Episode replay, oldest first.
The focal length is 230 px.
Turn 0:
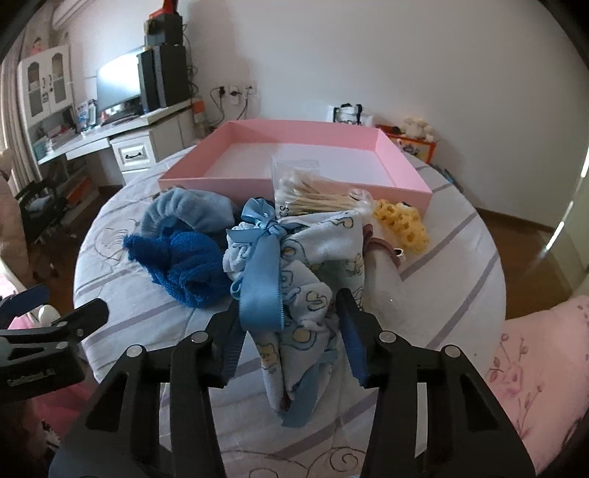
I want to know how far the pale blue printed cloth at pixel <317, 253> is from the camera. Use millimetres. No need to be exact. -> Depth: 103 millimetres.
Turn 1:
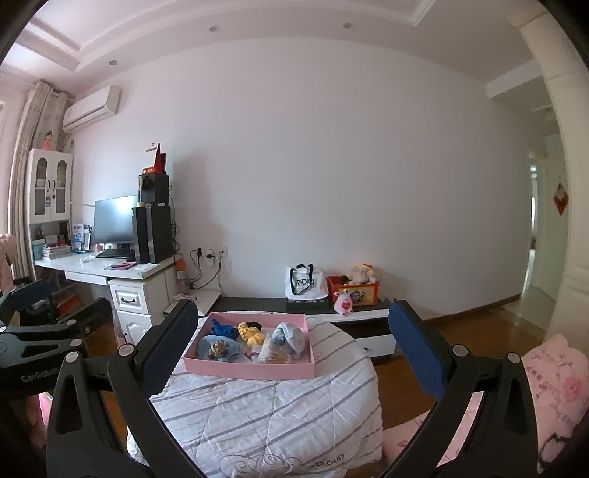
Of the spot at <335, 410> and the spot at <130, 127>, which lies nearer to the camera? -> Pretty sure it's the spot at <335, 410>.
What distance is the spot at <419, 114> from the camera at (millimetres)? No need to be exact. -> Roughly 1512 millimetres from the viewpoint.
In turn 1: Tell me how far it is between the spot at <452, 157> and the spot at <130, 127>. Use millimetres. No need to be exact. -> Looks like 2895 millimetres.
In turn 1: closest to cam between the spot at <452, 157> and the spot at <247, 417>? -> The spot at <247, 417>, by the look of it.
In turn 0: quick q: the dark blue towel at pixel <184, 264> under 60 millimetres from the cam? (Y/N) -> N
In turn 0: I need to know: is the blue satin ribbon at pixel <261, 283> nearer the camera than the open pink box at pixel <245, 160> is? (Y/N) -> Y
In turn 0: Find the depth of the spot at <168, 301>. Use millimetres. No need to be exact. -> That's 149 millimetres.
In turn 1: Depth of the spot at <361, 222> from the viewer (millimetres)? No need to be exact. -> Looks like 1588 millimetres.
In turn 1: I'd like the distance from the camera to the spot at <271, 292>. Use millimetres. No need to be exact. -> It's 1622 millimetres away.
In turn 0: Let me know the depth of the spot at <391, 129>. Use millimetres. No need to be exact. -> Somewhere near 1122 millimetres.
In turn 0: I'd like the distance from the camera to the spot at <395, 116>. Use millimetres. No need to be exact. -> Looks like 1119 millimetres.
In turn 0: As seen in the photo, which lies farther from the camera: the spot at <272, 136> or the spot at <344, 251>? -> It's the spot at <272, 136>.
